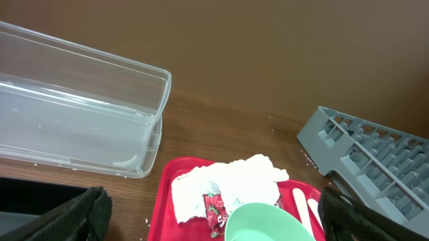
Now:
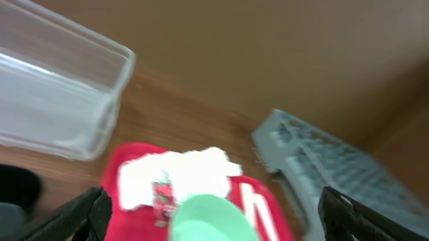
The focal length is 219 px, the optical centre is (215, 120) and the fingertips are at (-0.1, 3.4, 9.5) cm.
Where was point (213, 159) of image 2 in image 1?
[259, 166]
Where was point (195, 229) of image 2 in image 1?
[249, 239]
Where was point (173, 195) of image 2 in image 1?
[223, 205]
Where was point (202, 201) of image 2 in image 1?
[252, 209]
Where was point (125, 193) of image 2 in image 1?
[178, 206]
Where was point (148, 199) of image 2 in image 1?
[201, 211]
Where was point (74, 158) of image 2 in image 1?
[131, 177]
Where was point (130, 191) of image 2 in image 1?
[182, 204]
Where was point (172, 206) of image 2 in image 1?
[223, 217]
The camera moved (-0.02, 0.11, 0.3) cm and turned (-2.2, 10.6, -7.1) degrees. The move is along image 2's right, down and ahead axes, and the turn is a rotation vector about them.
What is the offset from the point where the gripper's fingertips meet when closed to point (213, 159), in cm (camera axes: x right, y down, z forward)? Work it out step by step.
Match in image 1: (259, 166)
Lens distortion: small
With the camera's turn undone = (259, 166) rotated by (2.2, -10.6, 7.1) degrees = (213, 159)
Parallax in x = 213 - 213 = 0 px, too small to triangulate
Depth ≈ 32.4 cm
Right of the camera = (x - centre x) × depth / focal length = (213 - 215) × 32.4 / 219 = -0.3 cm
Down from the camera = (y - centre y) × depth / focal length = (159 - 120) × 32.4 / 219 = 5.8 cm
From the fingertips = (right, down, depth) - fingertips = (-0.3, 5.8, 32.4) - (-0.1, 3.4, 9.5) = (-0.2, 2.4, 22.9) cm
Would the fingertips close on that exact spot? no
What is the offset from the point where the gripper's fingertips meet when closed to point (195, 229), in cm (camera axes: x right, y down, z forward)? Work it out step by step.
Match in image 1: (249, 239)
Lens distortion: small
With the camera's turn undone = (249, 239) rotated by (2.2, -10.6, 7.1) degrees = (194, 228)
Parallax in x = 194 - 195 = -1 px, too small to triangulate
Depth ≈ 27.9 cm
Right of the camera ≈ -2.5 cm
Down from the camera ≈ 14.1 cm
From the fingertips = (right, down, depth) - fingertips = (-2.5, 14.1, 27.9) - (-0.1, 3.4, 9.5) = (-2.4, 10.7, 18.4) cm
Would the fingertips close on that exact spot? no
